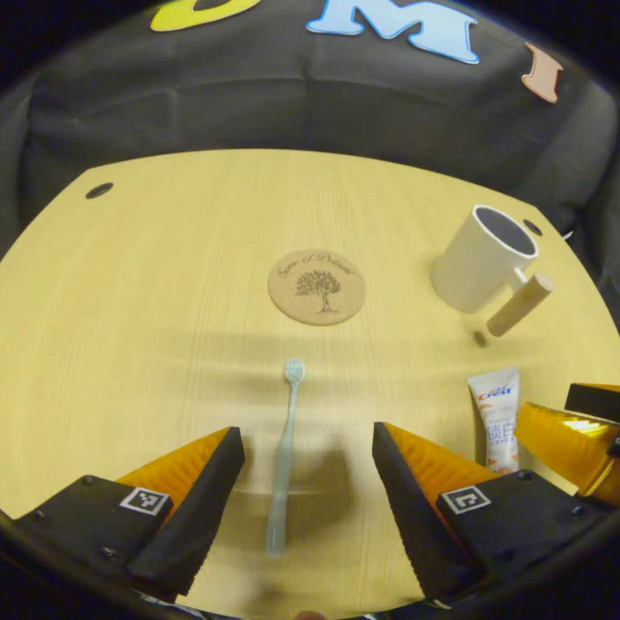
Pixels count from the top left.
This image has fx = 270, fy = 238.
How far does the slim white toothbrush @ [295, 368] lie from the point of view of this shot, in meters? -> It's 0.23 m away.
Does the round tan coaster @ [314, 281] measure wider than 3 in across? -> yes
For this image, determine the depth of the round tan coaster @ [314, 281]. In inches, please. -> 11 in from the camera.
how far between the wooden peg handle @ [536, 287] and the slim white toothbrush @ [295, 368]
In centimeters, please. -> About 23 cm apart.
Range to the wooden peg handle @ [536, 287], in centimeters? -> The depth is 17 cm.
